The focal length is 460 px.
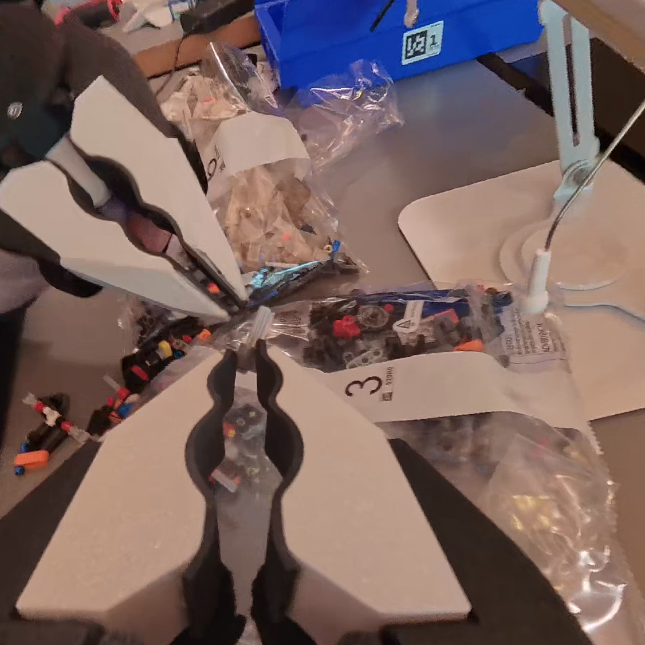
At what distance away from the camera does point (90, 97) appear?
0.581 feet

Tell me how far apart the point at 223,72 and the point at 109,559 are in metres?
0.37

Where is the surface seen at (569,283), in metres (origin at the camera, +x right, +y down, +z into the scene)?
(0.151, -0.020, 0.332)

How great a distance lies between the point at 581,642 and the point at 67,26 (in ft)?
0.79

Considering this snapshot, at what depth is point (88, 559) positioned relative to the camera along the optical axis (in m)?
0.06

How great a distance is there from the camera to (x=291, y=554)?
6.7cm

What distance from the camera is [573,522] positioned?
0.21 meters

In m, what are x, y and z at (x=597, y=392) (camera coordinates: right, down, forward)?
(0.149, 0.043, 0.284)

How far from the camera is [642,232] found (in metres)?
0.37

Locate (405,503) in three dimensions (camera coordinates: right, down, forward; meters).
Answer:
(0.014, 0.032, 0.080)

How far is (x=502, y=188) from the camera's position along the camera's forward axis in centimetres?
42.2

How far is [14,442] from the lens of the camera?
0.29m

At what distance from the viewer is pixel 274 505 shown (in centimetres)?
7.5

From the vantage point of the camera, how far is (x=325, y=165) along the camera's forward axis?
0.47 metres

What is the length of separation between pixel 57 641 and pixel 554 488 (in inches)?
8.38
